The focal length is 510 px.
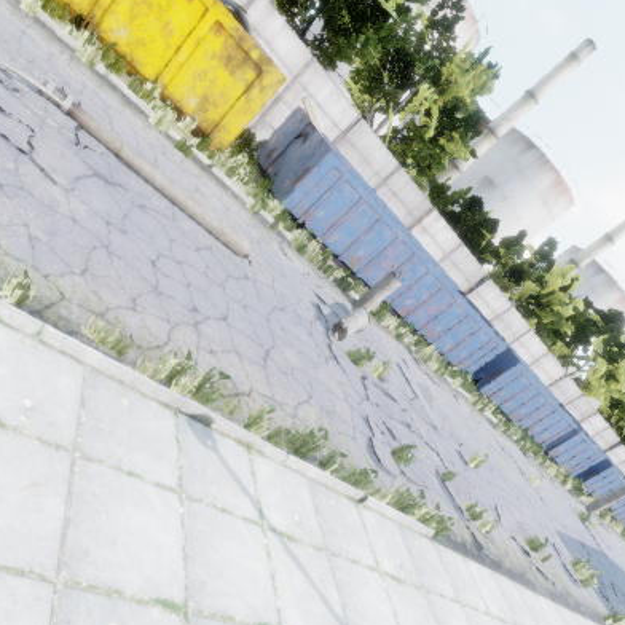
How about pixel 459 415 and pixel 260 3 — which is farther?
pixel 260 3

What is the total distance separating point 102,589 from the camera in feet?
9.75

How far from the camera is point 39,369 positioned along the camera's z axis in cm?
389

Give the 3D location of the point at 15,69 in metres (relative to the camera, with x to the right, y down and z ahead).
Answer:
(-4.07, -3.26, 7.15)

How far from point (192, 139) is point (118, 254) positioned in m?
8.22

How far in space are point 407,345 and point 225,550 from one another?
14.0 metres

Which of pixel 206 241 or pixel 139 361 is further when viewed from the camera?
pixel 206 241

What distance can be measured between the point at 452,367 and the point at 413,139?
13143 mm

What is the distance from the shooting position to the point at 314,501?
579cm

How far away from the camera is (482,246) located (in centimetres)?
3114

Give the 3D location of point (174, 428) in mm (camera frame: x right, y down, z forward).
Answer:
(-1329, 1121, 4710)

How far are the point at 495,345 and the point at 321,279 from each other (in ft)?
34.7

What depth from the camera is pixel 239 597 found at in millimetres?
3827

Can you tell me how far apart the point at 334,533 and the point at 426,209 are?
2150 centimetres

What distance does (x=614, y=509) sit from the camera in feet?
109

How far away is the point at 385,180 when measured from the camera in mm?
23883

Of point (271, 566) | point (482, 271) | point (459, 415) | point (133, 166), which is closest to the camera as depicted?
point (271, 566)

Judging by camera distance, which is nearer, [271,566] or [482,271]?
[271,566]

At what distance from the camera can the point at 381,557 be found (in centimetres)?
612

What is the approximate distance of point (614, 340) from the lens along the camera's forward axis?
40299 millimetres

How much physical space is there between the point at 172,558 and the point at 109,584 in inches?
24.4

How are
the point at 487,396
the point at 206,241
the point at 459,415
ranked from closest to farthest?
1. the point at 206,241
2. the point at 459,415
3. the point at 487,396

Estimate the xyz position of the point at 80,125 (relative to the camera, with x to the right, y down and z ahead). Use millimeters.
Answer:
(-3569, -2812, 8001)
